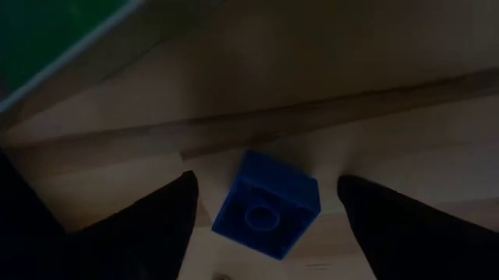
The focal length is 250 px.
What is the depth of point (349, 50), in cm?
8.3
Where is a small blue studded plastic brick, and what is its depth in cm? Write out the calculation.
Position in the image: (270, 208)
Endpoints: (252, 247), (290, 166)
Apparent span = √((290 - 252)² + (247 - 166)²) = 89 px
Physical span ≈ 3.6 cm
Distance from the camera = focal length × physical span / apparent span = 250 × 3.6 / 89 = 10.1 cm
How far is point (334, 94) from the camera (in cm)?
9.0
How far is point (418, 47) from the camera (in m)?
0.079
